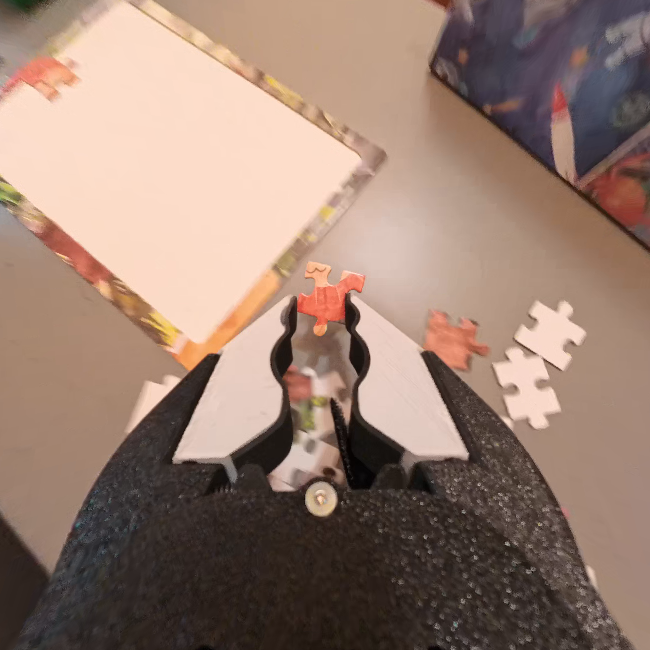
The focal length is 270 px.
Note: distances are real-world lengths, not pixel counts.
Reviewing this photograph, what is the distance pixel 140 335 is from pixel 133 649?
0.612 feet

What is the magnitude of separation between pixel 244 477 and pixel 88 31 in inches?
15.59

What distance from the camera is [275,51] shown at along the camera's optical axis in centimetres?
23.2

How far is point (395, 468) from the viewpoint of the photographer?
0.06m

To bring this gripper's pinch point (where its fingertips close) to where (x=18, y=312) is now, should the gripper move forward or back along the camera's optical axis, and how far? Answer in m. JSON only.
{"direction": "forward", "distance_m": 0.042}

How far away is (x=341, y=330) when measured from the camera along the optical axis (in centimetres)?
18.5

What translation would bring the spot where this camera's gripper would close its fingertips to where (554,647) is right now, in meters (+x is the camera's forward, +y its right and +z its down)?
(-0.116, 0.031, 0.058)

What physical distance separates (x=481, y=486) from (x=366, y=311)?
0.07 metres

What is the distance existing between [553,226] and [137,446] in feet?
0.87

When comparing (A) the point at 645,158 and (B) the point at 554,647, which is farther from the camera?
(A) the point at 645,158

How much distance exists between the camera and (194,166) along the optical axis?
21.3 cm

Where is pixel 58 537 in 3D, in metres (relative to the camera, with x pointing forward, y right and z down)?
(0.165, -0.161, 0.129)

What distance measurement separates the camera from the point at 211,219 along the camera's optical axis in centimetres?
20.4

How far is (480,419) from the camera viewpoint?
0.232ft

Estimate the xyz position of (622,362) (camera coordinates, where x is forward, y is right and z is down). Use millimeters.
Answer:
(175, 191, 24)

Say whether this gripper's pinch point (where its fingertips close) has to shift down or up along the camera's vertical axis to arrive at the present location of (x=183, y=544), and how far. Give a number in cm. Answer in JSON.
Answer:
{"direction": "down", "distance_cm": 5.2}

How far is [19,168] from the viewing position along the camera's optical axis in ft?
0.71

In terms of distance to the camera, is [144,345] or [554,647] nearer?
[554,647]

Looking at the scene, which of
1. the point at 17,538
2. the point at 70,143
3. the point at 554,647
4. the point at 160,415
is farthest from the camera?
the point at 70,143

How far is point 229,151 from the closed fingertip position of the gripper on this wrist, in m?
0.16

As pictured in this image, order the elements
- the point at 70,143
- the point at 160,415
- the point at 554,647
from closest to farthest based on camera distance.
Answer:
the point at 554,647 < the point at 160,415 < the point at 70,143

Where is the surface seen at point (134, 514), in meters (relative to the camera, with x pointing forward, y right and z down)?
(0.053, -0.037, 0.037)

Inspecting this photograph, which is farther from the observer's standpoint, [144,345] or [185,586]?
[144,345]

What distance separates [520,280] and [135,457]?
8.89 inches

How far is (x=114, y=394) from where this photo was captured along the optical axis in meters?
0.18

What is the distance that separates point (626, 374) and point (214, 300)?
27.4 centimetres

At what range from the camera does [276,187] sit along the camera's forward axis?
20.7cm
